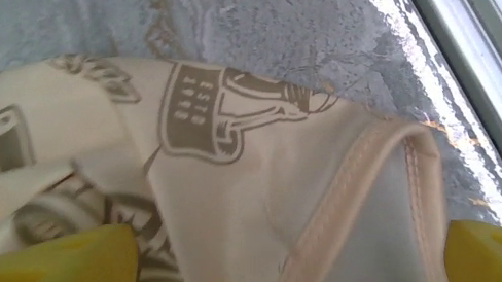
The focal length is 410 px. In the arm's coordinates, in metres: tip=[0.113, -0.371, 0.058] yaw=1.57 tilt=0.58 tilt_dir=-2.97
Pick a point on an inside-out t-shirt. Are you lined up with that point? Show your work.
Inside-out t-shirt: at (248, 176)
Spot straight below the gripper: (302, 216)
Offset right in the picture ≈ -0.018 m
Offset up in the picture ≈ 0.012 m
Picture right, in the arm's axes = (cos(yaw), sin(yaw)) = (cos(1.57), sin(1.57)) = (0.001, 1.000)
Picture up, in the arm's axes = (-sin(yaw), cos(yaw)) = (-1.000, 0.001)
Move = offset right * picture right + offset up * picture up = -0.018 * (0.001, 1.000) + 0.012 * (-1.000, 0.001) = (-0.012, -0.018) m
New position = tip + move = (0.113, -0.371) + (-0.012, -0.018) = (0.101, -0.389) m
Distance to move = sqrt((-0.012)^2 + (-0.018)^2) = 0.022 m
Lined up (within 0.02 m)? 0.022 >= 0.02, so no
